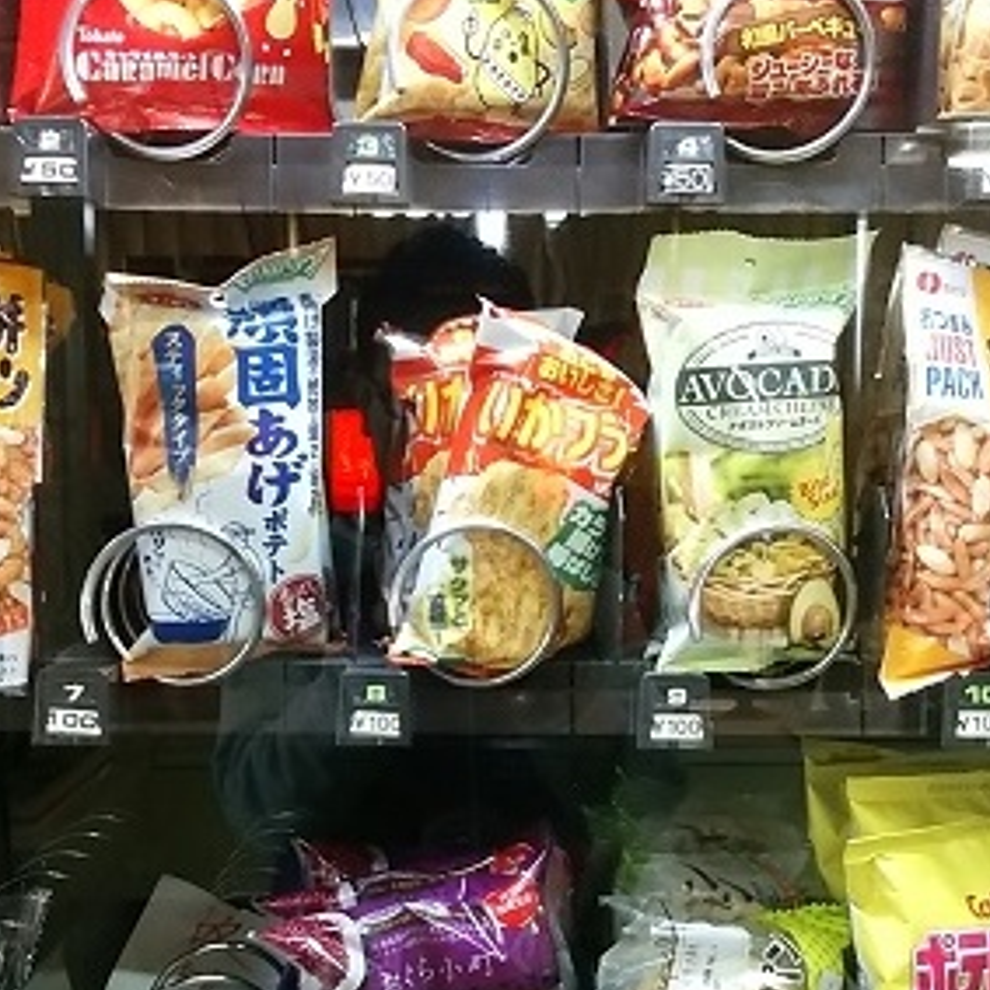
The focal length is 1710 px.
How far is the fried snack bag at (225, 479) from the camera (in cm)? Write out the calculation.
Endpoints: (170, 279), (195, 681)
Actual size ≈ 17.2 cm
Apparent size = sqrt((195 - 170)^2 + (681 - 279)^2) = 403 px
Distance from the camera = focal length * actual size / apparent size = 1710 * 17.2 / 403 = 73.0 cm
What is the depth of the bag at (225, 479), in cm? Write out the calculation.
Endpoints: (173, 279), (197, 681)
Actual size ≈ 17.2 cm
Apparent size = sqrt((197 - 173)^2 + (681 - 279)^2) = 403 px
Distance from the camera = focal length * actual size / apparent size = 1710 * 17.2 / 403 = 73.0 cm
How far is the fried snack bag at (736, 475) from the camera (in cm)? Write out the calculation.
Endpoints: (753, 235), (742, 677)
Actual size ≈ 21.0 cm
Apparent size = sqrt((753 - 742)^2 + (677 - 235)^2) = 442 px
Distance from the camera = focal length * actual size / apparent size = 1710 * 21.0 / 442 = 81.2 cm
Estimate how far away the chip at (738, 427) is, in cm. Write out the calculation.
Endpoints: (749, 234), (749, 679)
Actual size ≈ 21.2 cm
Apparent size = 679 - 234 = 445 px
Distance from the camera = focal length * actual size / apparent size = 1710 * 21.2 / 445 = 81.5 cm
